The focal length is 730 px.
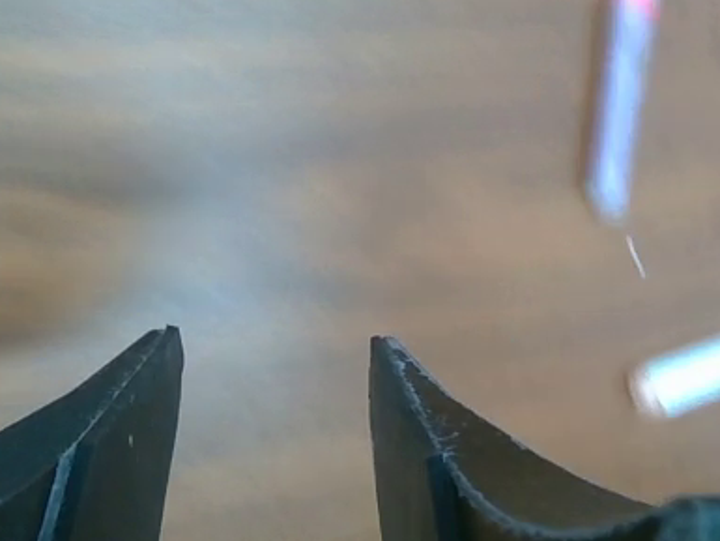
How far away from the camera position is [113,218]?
0.208 m

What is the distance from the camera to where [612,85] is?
0.287 metres

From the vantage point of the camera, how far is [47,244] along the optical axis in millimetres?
201

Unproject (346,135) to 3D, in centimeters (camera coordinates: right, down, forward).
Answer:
(-0.5, -4.5, 23.9)

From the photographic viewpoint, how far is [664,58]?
30.3 centimetres

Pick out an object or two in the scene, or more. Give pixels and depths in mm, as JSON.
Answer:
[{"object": "blurred lilac pen", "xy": [625, 43], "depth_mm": 282}]

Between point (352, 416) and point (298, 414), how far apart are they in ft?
0.071

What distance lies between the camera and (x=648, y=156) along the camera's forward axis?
1.018 ft

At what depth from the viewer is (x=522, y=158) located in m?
0.278

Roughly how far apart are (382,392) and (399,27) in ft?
0.498

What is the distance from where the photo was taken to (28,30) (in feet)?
0.610

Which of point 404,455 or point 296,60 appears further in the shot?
point 296,60

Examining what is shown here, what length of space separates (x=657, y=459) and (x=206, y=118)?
0.884ft

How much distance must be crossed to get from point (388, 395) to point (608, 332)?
224 mm

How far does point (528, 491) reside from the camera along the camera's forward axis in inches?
3.03

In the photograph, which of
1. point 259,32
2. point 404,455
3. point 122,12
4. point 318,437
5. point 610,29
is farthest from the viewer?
point 610,29

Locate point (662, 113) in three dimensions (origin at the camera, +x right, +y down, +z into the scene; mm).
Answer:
(127, -66, 310)

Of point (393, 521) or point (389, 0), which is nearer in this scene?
point (393, 521)
